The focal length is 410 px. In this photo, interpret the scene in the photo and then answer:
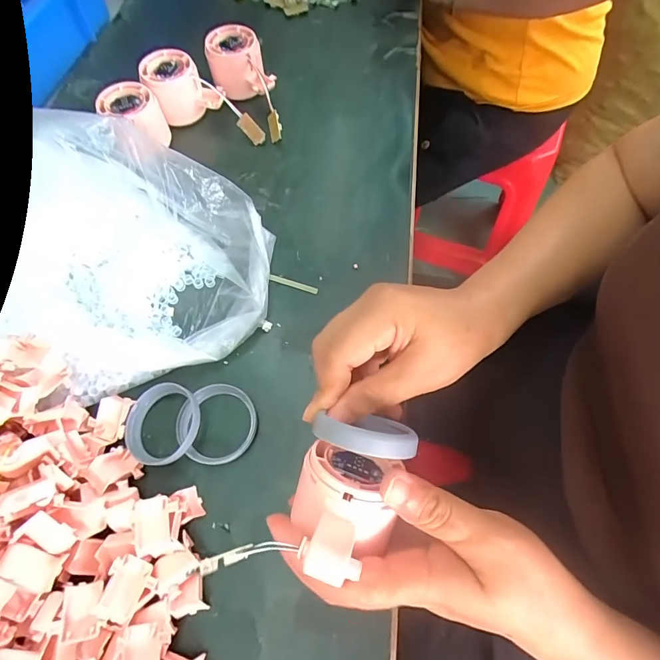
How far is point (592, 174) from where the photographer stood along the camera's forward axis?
0.32m

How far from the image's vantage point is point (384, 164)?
411 mm

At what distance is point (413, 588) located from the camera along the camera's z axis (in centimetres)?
19.2

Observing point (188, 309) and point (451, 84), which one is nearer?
point (188, 309)

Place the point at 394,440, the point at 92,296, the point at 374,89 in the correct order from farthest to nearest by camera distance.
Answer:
the point at 374,89, the point at 92,296, the point at 394,440

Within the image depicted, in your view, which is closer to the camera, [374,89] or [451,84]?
[374,89]

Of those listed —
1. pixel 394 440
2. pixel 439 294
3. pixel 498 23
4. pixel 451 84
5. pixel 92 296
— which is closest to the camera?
pixel 394 440

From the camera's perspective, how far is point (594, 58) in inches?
26.72

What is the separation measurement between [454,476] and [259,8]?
0.65 metres

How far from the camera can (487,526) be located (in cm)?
19.5

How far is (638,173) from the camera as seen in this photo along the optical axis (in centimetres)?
30.7

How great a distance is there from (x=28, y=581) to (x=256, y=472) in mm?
144

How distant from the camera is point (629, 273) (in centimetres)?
21.6

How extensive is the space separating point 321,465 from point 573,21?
2.415ft

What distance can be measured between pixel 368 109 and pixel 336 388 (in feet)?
1.16

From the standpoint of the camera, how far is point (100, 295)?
0.35m

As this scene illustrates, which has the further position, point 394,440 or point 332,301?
point 332,301

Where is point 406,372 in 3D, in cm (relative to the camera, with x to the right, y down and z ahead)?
(4.4, 2.4, 23.3)

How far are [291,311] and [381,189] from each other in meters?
0.15

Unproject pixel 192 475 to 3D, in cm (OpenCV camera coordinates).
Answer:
(-10.0, 10.5, 29.4)

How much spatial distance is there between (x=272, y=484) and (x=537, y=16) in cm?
64.9

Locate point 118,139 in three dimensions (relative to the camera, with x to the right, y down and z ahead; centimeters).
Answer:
(-17.0, -15.3, 32.7)

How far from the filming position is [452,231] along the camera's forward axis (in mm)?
1290
